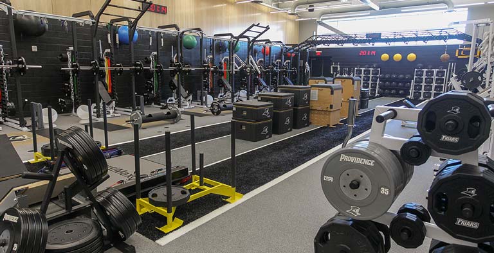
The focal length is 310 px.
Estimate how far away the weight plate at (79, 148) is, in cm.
198.3
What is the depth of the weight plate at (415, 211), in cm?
170.2
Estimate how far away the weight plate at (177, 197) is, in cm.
253.9
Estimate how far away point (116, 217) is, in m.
2.092
